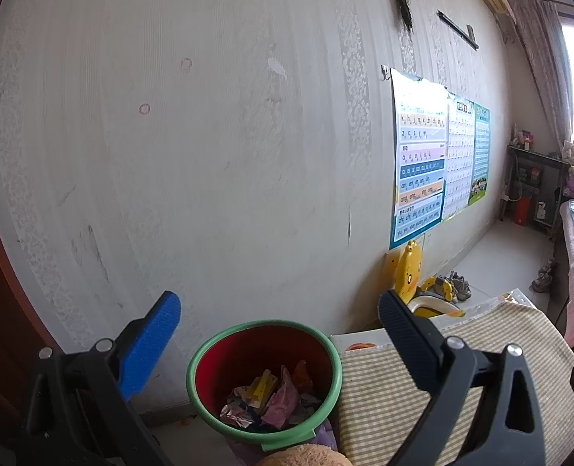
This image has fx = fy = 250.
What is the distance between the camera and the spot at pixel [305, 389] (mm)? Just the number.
410
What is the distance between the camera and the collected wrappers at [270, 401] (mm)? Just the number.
386
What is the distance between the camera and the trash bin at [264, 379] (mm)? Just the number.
440
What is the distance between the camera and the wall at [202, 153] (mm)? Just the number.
403
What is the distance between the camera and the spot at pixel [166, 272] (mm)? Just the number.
448
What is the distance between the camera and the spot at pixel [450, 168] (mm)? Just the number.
859
